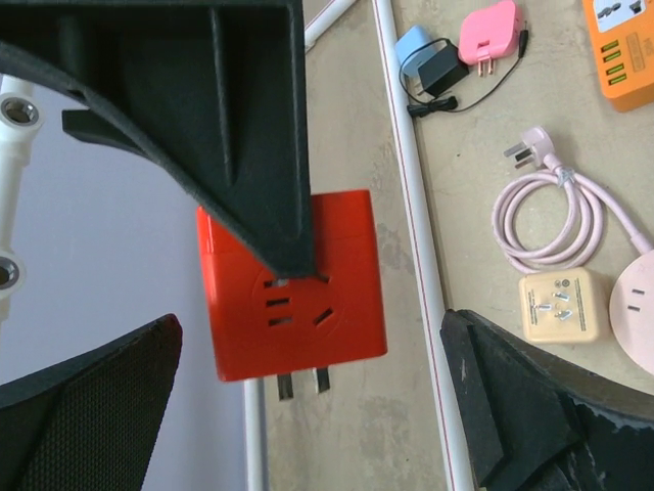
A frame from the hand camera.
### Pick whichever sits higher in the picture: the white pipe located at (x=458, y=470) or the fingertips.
the fingertips

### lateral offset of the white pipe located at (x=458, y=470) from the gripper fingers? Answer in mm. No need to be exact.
right: 118

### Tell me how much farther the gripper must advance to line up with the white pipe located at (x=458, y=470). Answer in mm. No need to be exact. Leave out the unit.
39

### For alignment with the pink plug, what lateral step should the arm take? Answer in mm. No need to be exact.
right: 168

